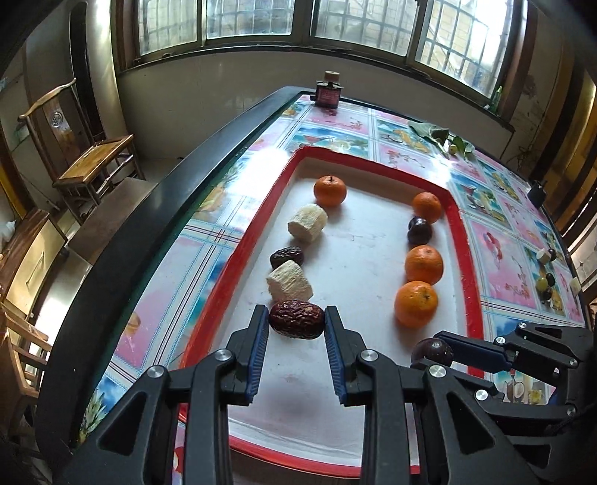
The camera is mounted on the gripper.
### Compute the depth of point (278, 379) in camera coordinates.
The camera is 0.138 metres from point (278, 379).

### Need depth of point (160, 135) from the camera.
1.368 metres, roughly.

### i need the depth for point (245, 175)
Maybe 0.269 metres.

